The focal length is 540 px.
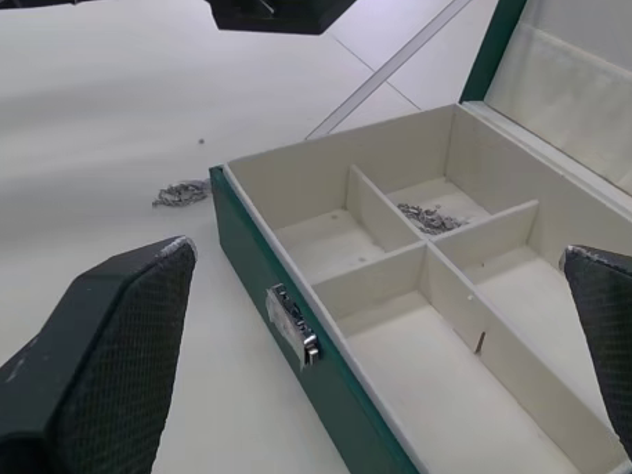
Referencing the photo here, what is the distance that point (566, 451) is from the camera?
0.222 meters

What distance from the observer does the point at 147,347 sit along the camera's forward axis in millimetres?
79

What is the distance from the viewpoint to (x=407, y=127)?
1.098 ft

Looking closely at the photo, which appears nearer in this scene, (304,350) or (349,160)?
(304,350)

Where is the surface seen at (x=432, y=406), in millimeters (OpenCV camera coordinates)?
(52, 76, 243)

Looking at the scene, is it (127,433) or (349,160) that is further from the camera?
(349,160)

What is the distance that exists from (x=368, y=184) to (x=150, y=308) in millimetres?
241

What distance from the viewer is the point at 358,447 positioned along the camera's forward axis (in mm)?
202

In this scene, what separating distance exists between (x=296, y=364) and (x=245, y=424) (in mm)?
34

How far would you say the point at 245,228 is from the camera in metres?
0.261

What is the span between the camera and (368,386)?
0.185m

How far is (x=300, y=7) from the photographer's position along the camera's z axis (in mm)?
262

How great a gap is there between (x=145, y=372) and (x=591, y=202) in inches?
10.04

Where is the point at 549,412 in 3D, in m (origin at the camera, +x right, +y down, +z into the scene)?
(0.099, 0.075, 0.228)

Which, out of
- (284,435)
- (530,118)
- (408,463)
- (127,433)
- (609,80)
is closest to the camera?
(127,433)

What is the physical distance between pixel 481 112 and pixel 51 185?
0.291m

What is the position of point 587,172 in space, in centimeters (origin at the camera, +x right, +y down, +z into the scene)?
(14.9, -3.5, 28.8)

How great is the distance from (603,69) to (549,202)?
77 millimetres

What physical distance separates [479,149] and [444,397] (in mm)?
160

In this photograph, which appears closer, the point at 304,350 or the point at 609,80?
the point at 304,350

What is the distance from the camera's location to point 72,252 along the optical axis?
325mm

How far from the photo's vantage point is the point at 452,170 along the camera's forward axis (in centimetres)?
35.7

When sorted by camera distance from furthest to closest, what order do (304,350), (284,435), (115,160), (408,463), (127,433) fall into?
1. (115,160)
2. (284,435)
3. (304,350)
4. (408,463)
5. (127,433)
